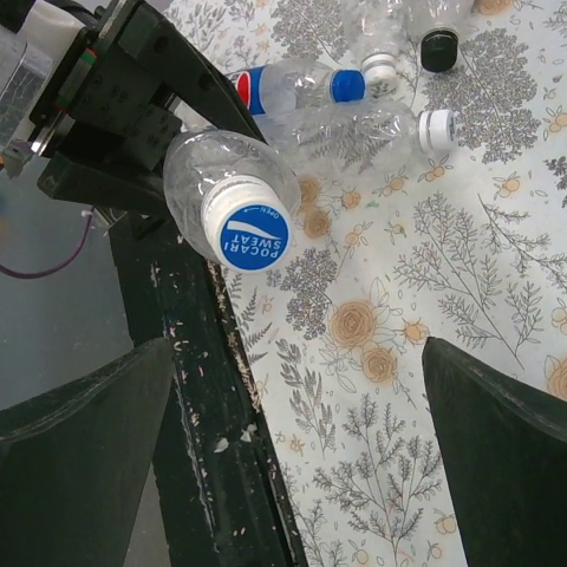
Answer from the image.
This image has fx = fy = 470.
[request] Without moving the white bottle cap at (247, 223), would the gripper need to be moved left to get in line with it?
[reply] yes
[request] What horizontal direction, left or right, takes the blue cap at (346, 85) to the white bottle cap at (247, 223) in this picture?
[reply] left
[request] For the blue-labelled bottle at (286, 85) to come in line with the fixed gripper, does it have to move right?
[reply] yes
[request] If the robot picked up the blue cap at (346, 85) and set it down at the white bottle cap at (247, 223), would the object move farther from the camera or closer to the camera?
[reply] closer
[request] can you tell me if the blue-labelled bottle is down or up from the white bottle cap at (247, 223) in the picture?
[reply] up
